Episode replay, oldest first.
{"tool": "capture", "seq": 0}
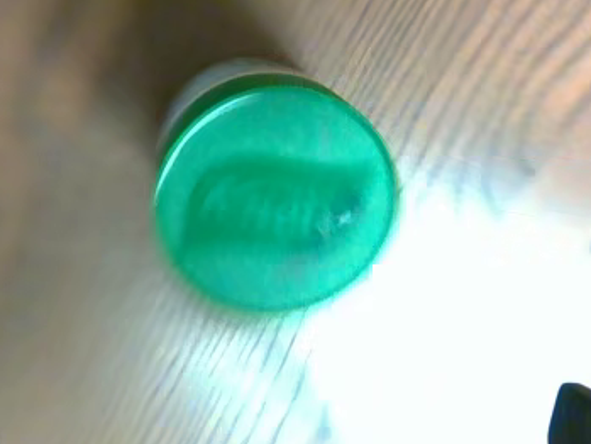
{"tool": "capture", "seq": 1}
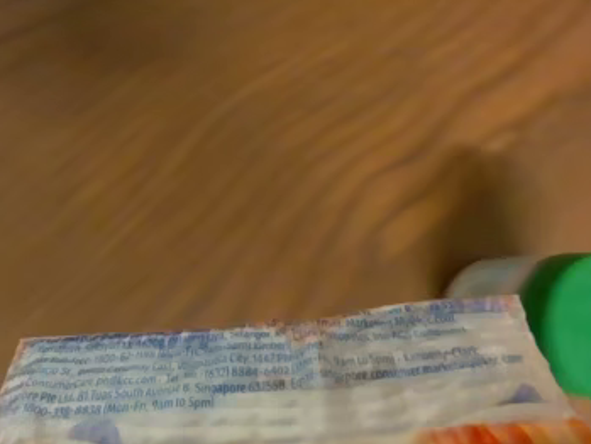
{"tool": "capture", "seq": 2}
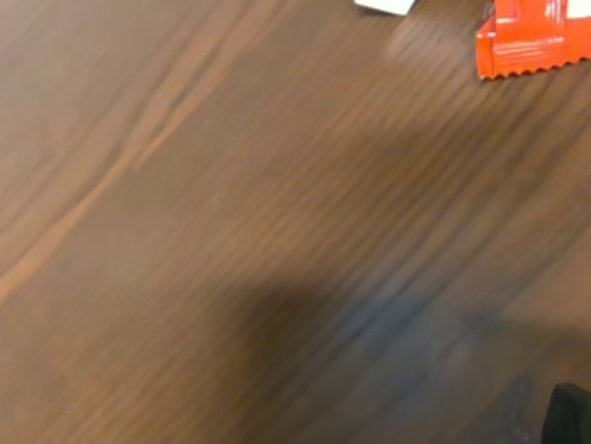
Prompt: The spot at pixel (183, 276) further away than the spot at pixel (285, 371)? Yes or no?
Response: Yes

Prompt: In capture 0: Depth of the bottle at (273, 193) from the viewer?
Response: Approximately 15 cm

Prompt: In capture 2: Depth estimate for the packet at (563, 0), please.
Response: Approximately 17 cm

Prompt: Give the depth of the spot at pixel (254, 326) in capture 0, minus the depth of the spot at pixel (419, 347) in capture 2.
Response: 10 cm

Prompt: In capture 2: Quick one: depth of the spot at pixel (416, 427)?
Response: Approximately 15 cm

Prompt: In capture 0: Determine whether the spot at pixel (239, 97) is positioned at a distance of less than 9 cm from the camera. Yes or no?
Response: No

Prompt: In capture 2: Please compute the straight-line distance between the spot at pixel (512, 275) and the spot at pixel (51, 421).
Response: Approximately 18 cm

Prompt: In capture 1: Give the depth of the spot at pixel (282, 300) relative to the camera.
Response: Approximately 30 cm

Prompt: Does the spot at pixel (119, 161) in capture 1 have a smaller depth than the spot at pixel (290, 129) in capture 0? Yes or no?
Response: No

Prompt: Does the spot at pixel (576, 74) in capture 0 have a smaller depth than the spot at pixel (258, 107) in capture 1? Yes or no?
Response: Yes

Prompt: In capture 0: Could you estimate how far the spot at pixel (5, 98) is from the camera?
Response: Approximately 20 cm

